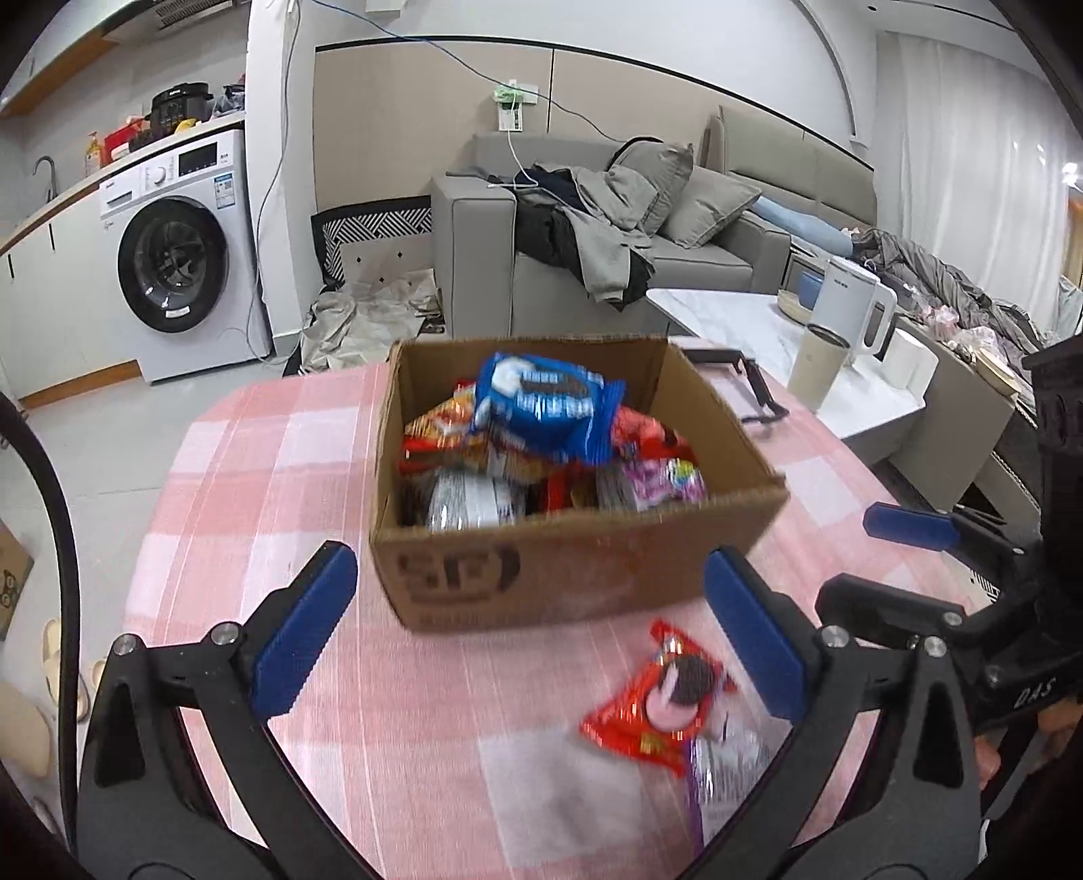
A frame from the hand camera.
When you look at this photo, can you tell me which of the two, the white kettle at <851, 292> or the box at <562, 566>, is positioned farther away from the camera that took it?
the white kettle

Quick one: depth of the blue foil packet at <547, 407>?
about 22.3 cm

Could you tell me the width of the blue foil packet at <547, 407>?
about 7.9 cm

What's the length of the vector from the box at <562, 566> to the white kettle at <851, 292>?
about 111.7 cm

